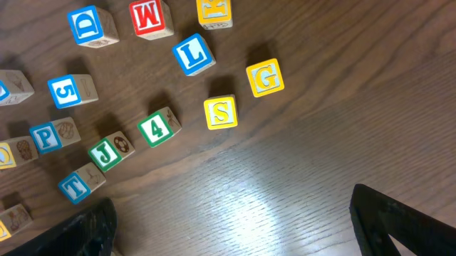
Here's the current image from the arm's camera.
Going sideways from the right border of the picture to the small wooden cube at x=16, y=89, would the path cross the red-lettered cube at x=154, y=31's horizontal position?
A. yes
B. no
A
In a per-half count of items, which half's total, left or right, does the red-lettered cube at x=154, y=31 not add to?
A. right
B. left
A
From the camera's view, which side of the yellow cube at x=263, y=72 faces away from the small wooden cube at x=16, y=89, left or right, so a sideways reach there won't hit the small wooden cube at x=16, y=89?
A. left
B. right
B
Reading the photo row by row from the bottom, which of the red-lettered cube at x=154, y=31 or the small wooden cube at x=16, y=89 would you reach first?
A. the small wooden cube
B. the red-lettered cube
A
